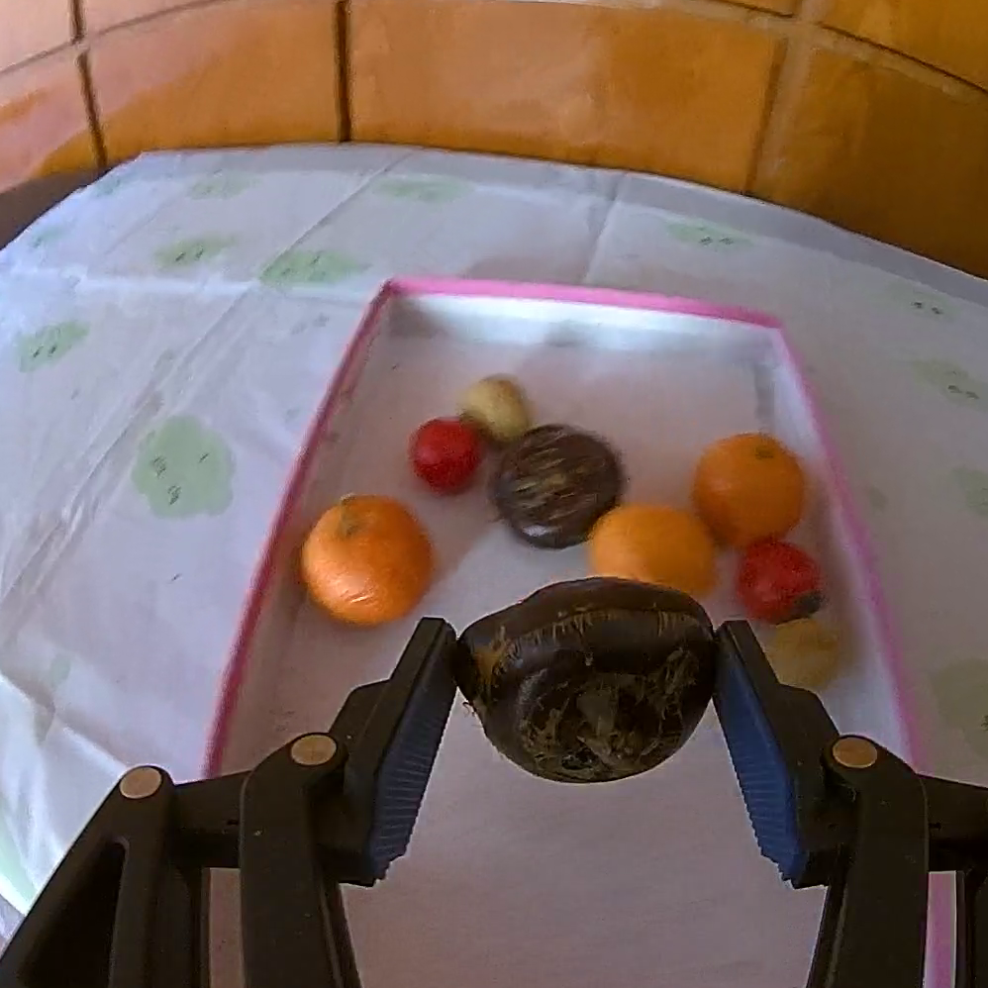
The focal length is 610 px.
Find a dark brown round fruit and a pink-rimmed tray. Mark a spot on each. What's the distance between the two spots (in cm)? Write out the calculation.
Dark brown round fruit: pixel (555, 480), depth: about 19.5 cm
Pink-rimmed tray: pixel (544, 923), depth: about 12.6 cm
Offset in the image plane: about 11.5 cm
Depth offset = 19.5 - 12.6 = 6.9 cm
Straight-line distance = sqrt(offset in the image plane^2 + depth offset^2) = sqrt(11.5^2 + 6.9^2) = 13.4 cm
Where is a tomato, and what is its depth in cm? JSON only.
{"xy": [781, 583], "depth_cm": 18.1}
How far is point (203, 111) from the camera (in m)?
0.46
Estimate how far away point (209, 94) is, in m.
0.45
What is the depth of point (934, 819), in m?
0.06
